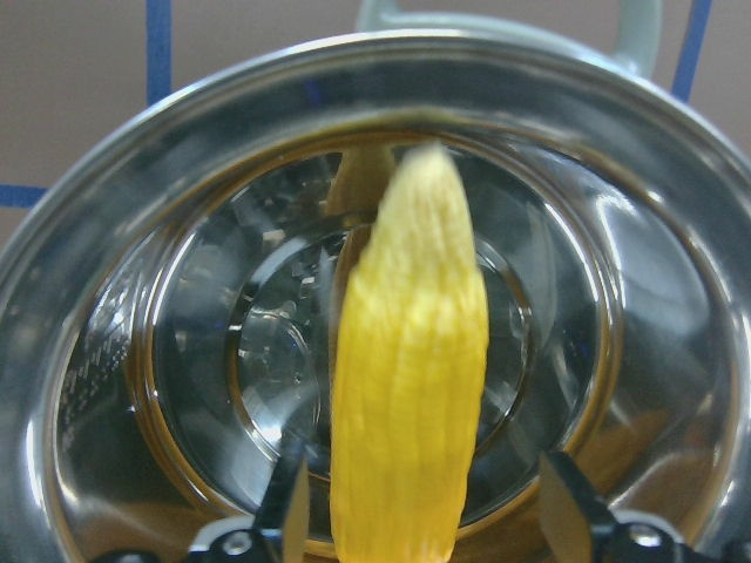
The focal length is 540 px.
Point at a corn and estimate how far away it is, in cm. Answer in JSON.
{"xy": [413, 329], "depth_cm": 16.1}
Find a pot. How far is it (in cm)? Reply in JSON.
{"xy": [166, 280], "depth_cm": 20.4}
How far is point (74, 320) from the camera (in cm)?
13.8
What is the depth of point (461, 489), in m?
0.19
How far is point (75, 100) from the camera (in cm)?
22.8
